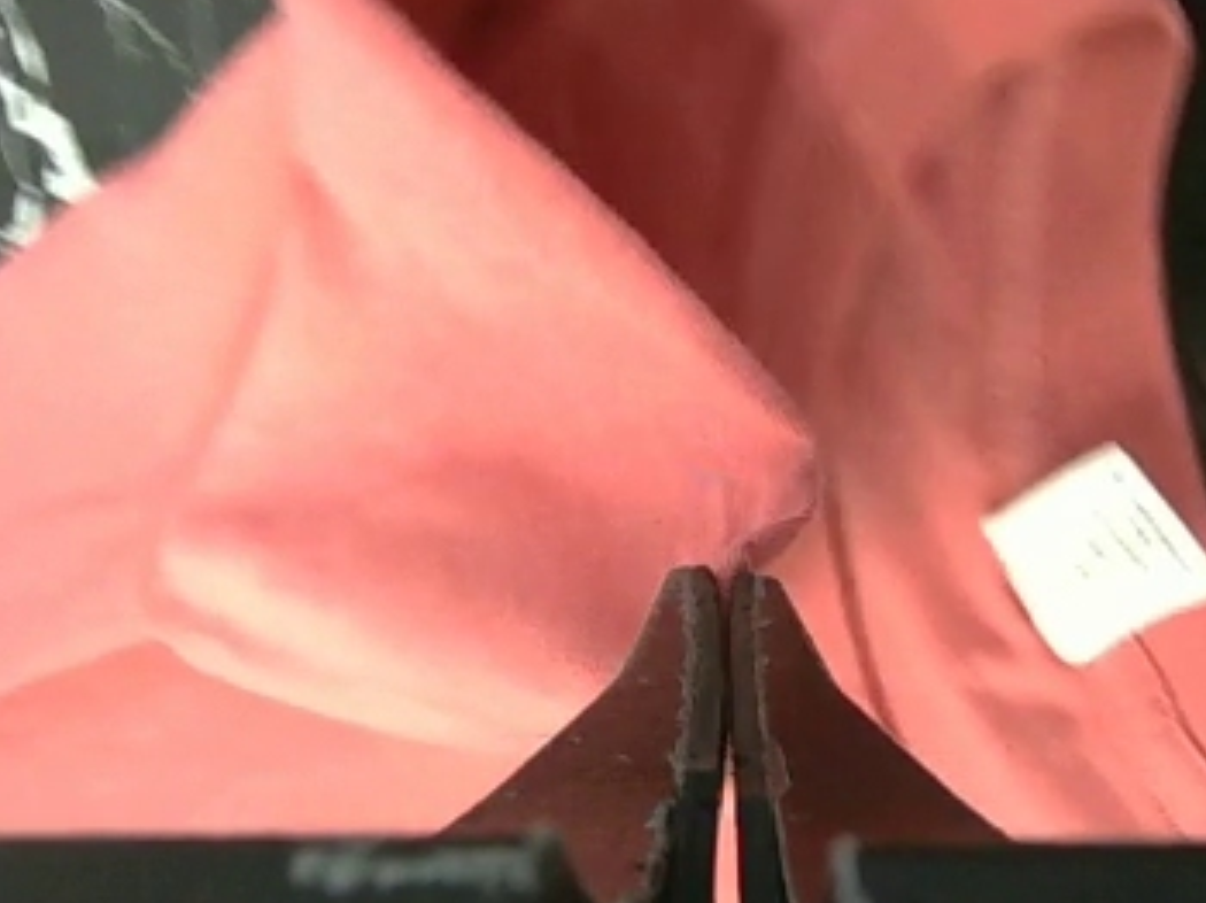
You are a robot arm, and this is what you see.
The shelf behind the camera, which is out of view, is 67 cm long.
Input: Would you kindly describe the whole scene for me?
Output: A gripper with dark, worn jaws is holding a fold of pinkish-red cloth that fills most of the view. A white tag with small print lies on the cloth at the right. A black surface with white streaks shows in the upper left corner.
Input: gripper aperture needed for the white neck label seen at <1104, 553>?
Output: 2.8 centimeters
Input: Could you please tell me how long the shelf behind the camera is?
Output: The shelf behind the camera is 67 cm long.
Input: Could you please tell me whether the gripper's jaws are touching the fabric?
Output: Yes, the tips of the jaws are pinching a bit of the fabric.
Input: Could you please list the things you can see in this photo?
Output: I can see a pinkish-red piece of fabric, a white tag with small print, a pair of dark gripper jaws, and a black surface with white streaks.
